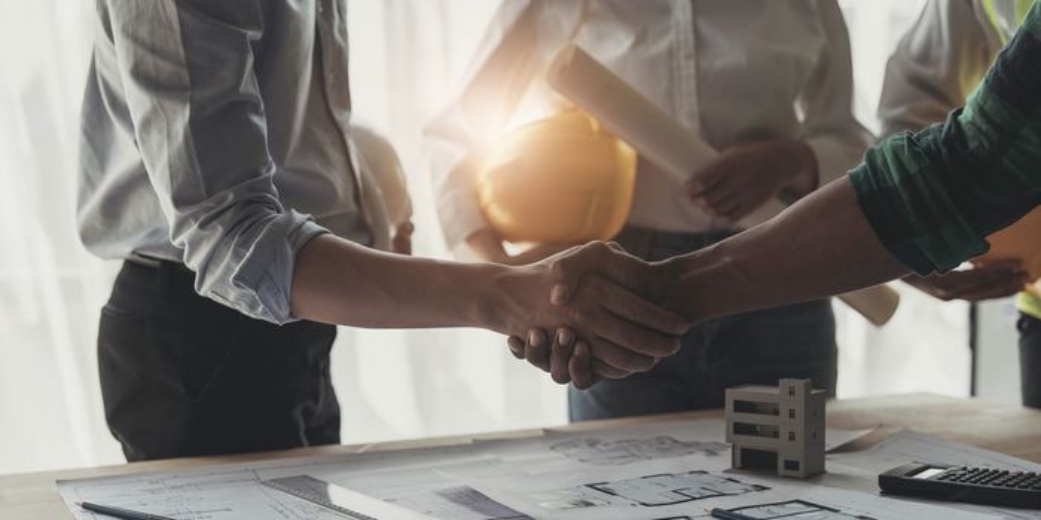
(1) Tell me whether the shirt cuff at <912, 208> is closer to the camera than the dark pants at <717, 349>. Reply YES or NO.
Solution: YES
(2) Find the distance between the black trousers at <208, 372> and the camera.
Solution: roughly 220 cm
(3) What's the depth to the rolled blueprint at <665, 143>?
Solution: roughly 243 cm
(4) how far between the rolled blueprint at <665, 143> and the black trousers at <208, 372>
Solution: roughly 71 cm
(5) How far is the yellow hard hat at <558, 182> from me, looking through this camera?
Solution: roughly 240 cm
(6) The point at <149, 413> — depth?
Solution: roughly 221 cm
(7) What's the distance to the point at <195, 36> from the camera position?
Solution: roughly 203 cm
